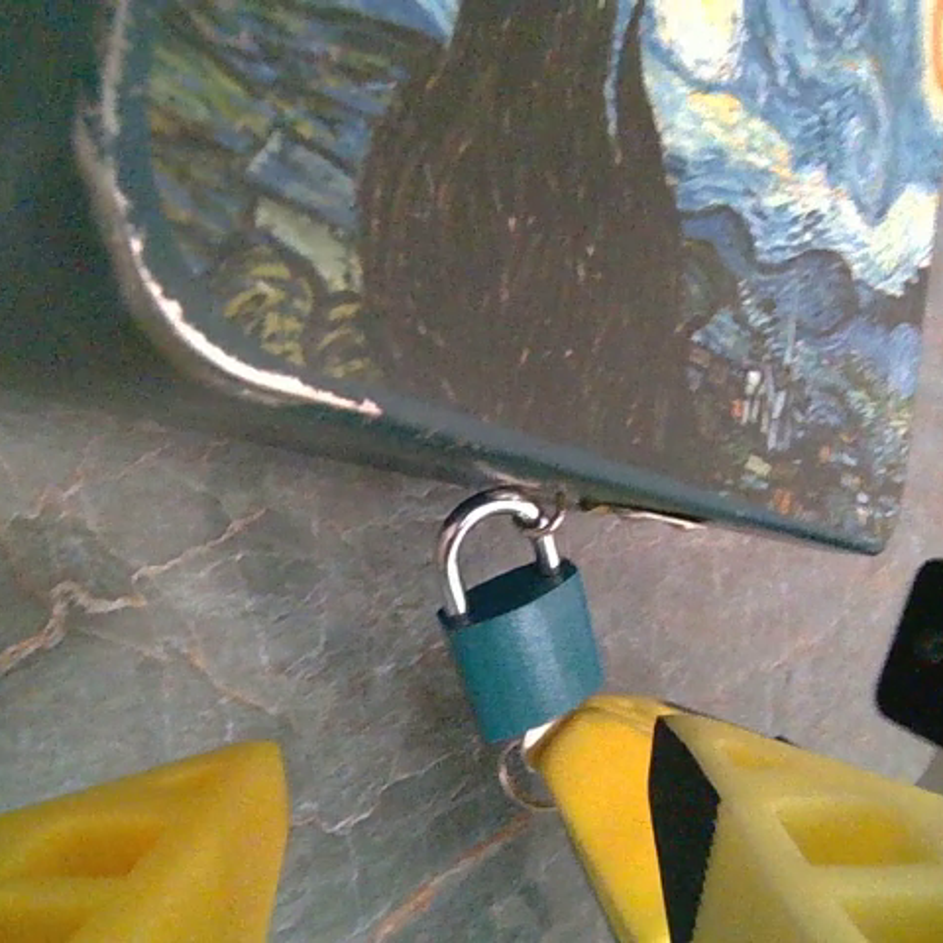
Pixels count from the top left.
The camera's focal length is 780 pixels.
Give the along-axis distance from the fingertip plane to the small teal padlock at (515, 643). The small teal padlock at (515, 643) is 3.1cm ahead.
